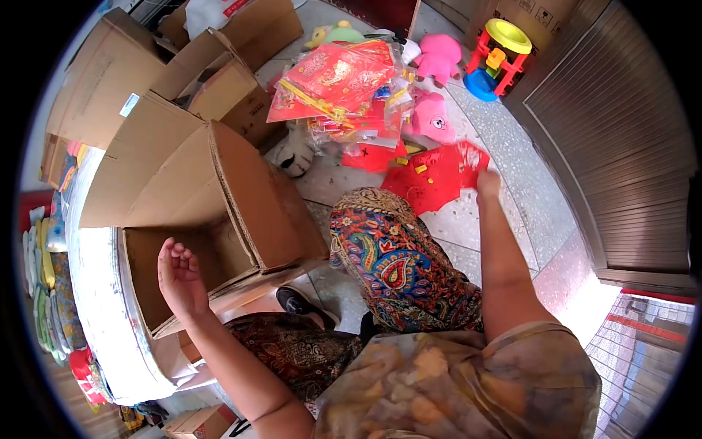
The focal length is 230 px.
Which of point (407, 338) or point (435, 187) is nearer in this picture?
point (407, 338)

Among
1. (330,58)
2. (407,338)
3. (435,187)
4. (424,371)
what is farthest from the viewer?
(435,187)

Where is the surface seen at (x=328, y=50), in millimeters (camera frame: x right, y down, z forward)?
(-92, -472, 454)

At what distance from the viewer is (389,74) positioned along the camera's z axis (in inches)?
16.06

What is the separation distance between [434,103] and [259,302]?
2.984 feet

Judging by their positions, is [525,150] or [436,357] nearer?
[436,357]

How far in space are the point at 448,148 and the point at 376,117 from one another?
0.28 meters

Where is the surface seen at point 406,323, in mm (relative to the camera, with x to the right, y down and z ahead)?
(64, 138, 302)

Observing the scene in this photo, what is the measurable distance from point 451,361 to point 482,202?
0.996 feet

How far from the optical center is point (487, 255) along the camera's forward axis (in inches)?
13.38

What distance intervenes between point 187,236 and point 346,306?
73.1 centimetres

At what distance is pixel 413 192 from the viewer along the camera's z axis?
26.74 inches

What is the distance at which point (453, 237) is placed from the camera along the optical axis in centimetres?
69.0

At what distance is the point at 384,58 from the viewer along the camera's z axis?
17.20 inches

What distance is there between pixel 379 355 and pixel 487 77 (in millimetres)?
1016

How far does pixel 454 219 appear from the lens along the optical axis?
0.69 metres

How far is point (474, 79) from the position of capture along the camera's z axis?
2.267ft

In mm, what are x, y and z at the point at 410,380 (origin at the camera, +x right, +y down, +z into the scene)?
(54, 170, 206)

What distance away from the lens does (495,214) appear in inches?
14.22

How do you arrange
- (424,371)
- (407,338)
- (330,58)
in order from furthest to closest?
(330,58) > (407,338) > (424,371)

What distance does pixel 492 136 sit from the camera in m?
0.70

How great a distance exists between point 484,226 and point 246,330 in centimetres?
46.3

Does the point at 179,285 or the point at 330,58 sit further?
the point at 330,58
